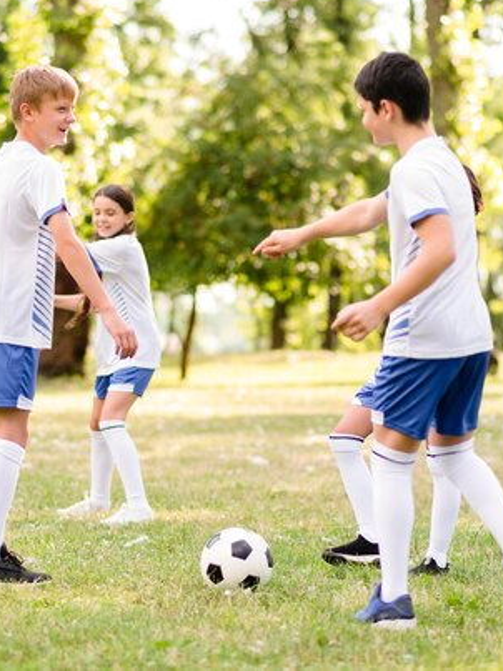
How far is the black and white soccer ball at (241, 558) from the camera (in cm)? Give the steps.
Edges: (199, 562), (274, 561)
Real size ≈ 33.0 cm
Size in the image = √((274 - 199)² + (562 - 561)²) = 75 px
Focal length ≈ 1350 px
Distance = focal length · real size / size in the image = 1350 · 33.0 / 75 = 594.0 cm
